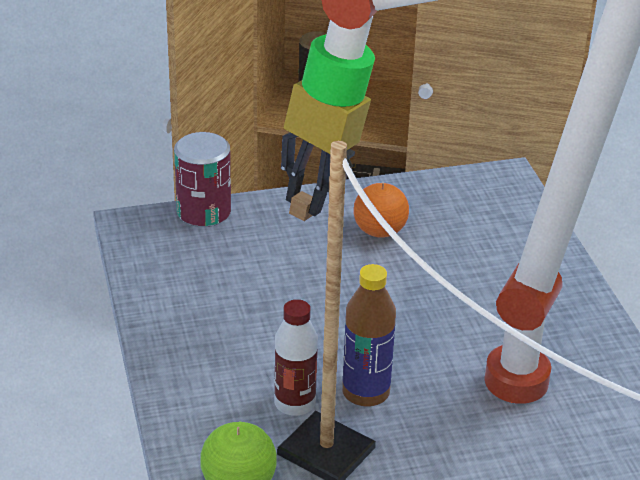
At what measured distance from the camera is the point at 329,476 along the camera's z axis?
1.547 meters

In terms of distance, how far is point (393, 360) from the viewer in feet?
5.633

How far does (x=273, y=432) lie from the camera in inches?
63.56

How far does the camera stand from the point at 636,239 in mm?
3123

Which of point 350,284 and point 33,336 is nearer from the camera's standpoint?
point 350,284

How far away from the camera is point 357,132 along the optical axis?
63.62 inches

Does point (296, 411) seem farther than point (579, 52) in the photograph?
No

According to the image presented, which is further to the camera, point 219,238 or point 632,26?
point 219,238

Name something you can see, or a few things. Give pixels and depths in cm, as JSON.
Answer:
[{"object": "can", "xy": [203, 179], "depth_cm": 186.9}, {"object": "cube", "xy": [301, 206], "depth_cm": 167.4}]

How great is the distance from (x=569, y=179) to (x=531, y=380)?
0.284 m

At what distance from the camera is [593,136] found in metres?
1.434

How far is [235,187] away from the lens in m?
2.830

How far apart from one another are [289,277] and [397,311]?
151 mm

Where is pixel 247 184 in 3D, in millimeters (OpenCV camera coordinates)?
(-147, -113, 2887)

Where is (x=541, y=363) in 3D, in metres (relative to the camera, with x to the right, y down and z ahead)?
(0.260, 0.145, 1.667)

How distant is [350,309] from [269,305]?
226 mm

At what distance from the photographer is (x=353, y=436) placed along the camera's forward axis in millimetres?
1592

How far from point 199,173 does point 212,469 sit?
1.622ft
